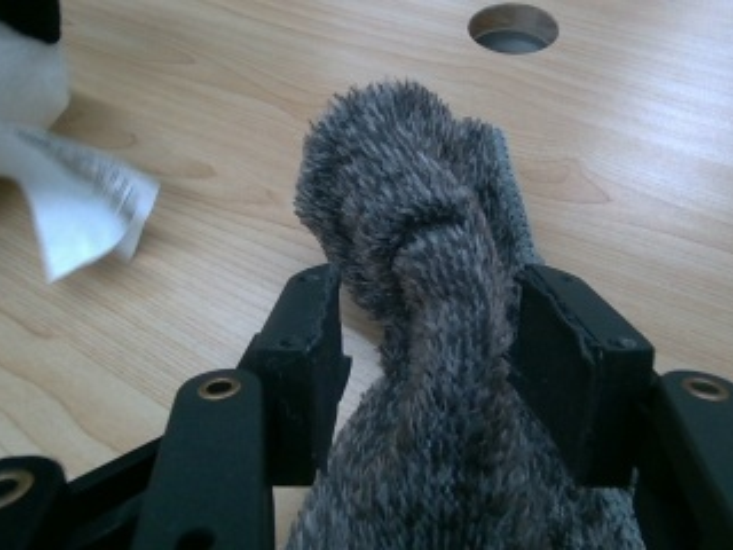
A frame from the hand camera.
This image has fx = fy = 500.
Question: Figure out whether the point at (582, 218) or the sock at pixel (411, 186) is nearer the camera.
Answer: Pretty sure it's the sock at pixel (411, 186).

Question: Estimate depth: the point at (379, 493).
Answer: 0.109 meters or so.

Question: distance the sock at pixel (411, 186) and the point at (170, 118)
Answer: ~0.178 meters

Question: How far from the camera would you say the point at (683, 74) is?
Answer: The camera is 0.239 meters from the point at (683, 74).

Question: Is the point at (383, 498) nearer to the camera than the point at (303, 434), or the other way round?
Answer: The point at (303, 434) is closer to the camera.

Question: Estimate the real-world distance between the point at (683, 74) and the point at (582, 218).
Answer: It's about 0.112 meters.

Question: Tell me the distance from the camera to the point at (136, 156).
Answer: That's 0.244 meters.

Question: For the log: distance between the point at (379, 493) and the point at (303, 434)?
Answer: Straight line: 0.044 meters.

